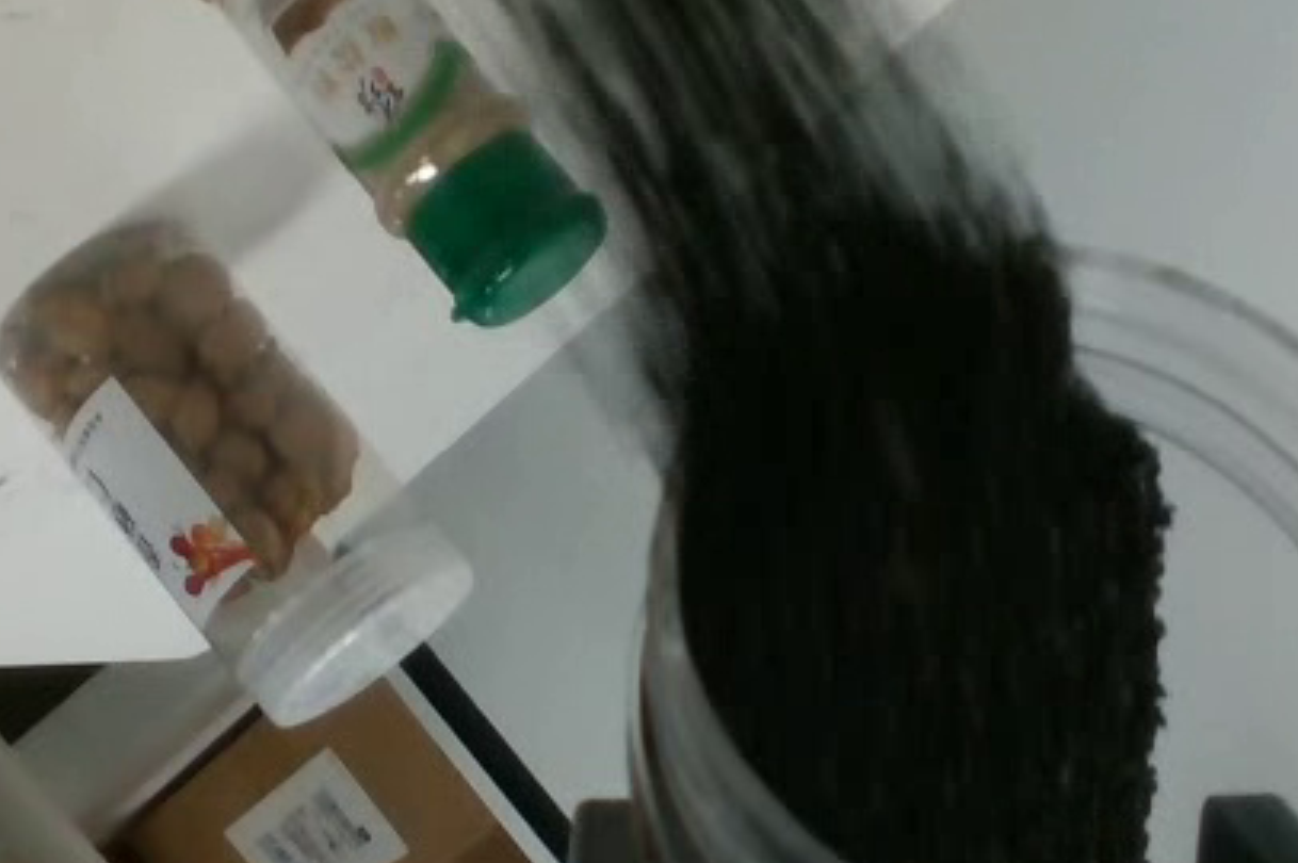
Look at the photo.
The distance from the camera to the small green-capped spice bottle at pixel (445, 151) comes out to 15 in.
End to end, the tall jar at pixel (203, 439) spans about 5 in.
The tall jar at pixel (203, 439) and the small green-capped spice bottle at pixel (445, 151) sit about 5 in from each other.
